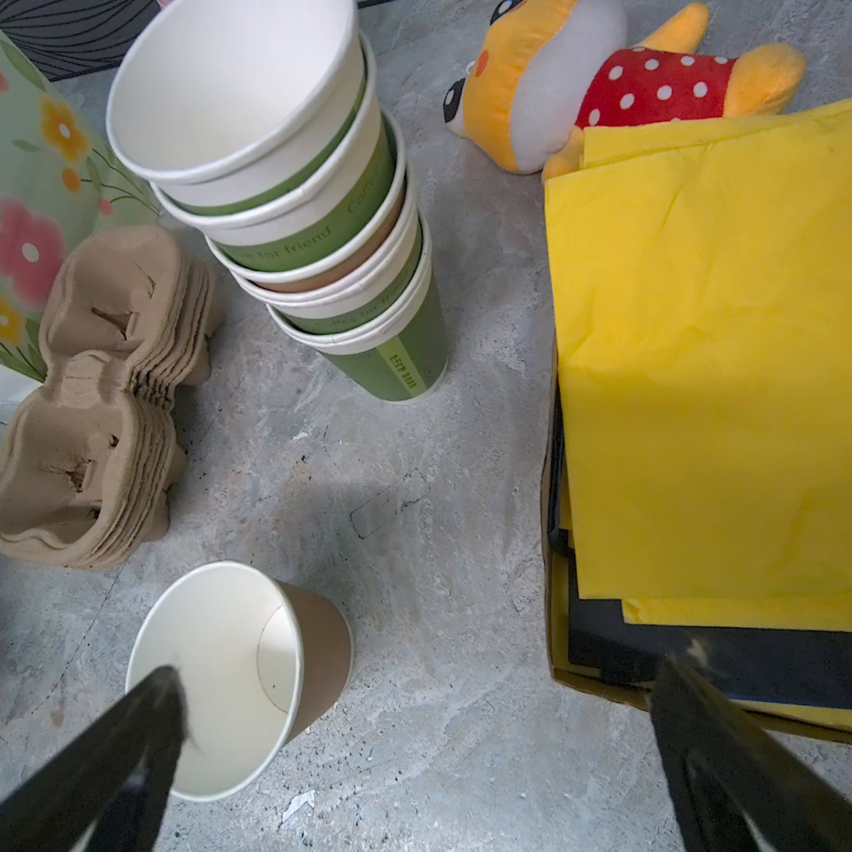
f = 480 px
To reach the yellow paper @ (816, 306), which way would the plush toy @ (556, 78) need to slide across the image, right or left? right
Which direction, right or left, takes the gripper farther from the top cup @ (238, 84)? right
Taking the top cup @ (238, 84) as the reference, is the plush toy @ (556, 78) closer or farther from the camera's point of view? farther
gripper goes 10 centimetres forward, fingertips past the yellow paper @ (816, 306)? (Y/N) N
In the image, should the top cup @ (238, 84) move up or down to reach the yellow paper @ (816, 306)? down
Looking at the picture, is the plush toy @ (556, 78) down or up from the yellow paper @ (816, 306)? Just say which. up
